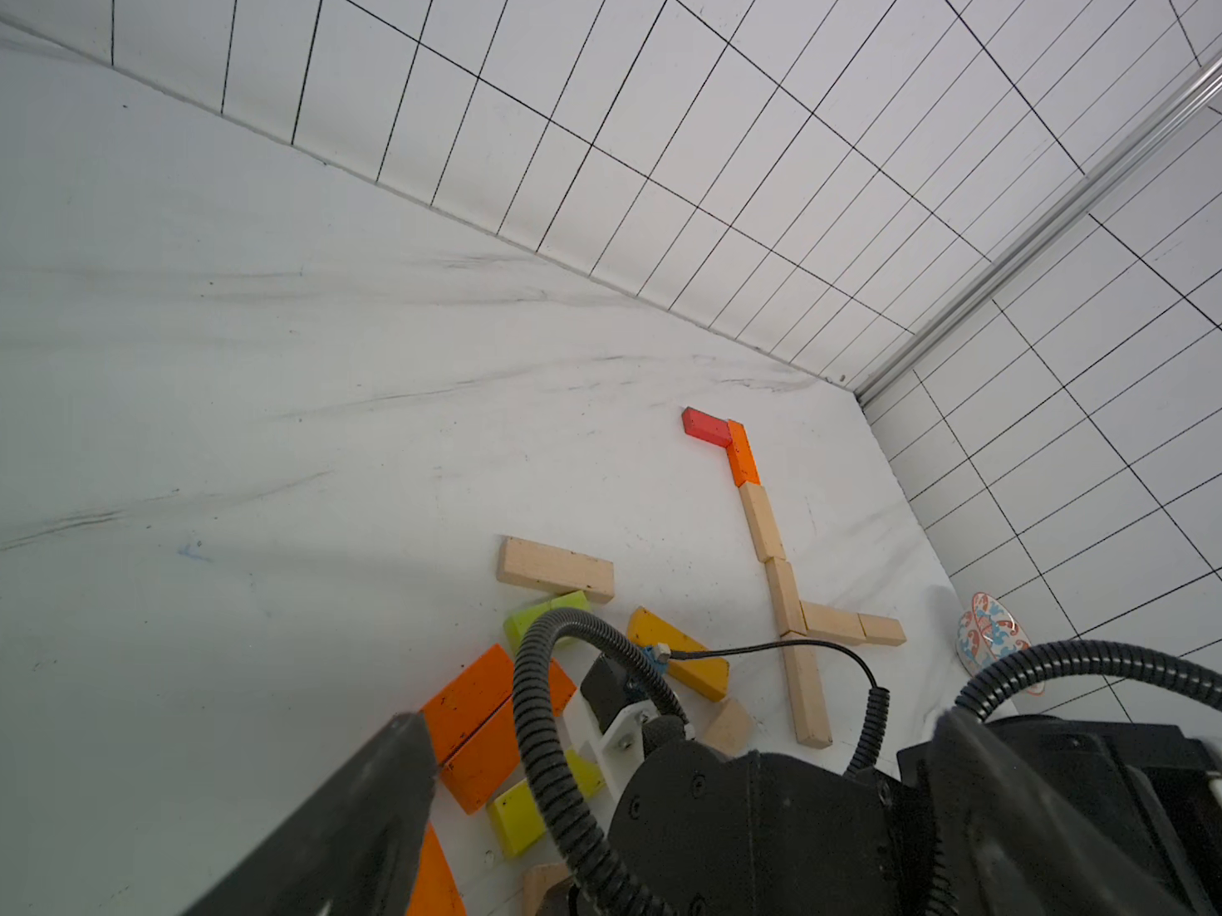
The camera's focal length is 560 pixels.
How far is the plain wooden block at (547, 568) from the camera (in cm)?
42.7
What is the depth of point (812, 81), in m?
0.64
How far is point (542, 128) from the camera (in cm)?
60.3
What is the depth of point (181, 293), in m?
0.38
